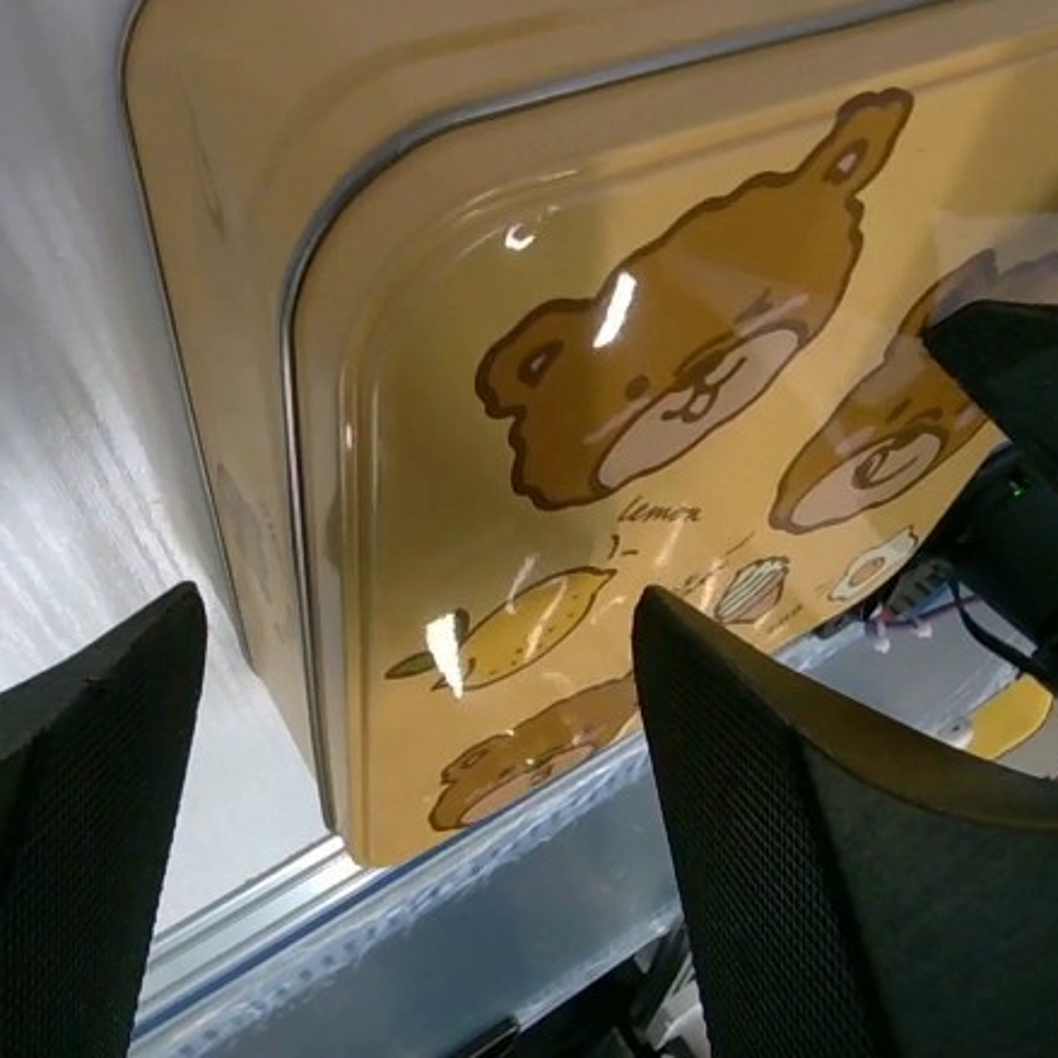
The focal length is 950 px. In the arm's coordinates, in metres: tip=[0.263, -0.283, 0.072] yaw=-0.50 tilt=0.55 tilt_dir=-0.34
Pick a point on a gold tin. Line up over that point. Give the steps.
Gold tin: at (567, 213)
Where the gripper would land: (417, 600)
Gap right in the picture ~ 0.009 m
Gap up in the picture ~ 0.072 m
Picture right, in the arm's axes = (cos(yaw), sin(yaw)) = (cos(-0.50), sin(-0.50)) = (0.878, -0.479)
Picture up, in the arm's axes = (-sin(yaw), cos(yaw)) = (0.479, 0.878)
Move = gap right * picture right + gap up * picture up = 0.009 * (0.878, -0.479) + 0.072 * (0.479, 0.878) = (0.042, 0.059) m
Goal = tip + move = (0.263, -0.283) + (0.042, 0.059) = (0.305, -0.224) m
Distance to move = sqrt(0.042**2 + 0.059**2) = 0.072 m
Lined up already (within 0.02 m)? 0.072 >= 0.02, so no
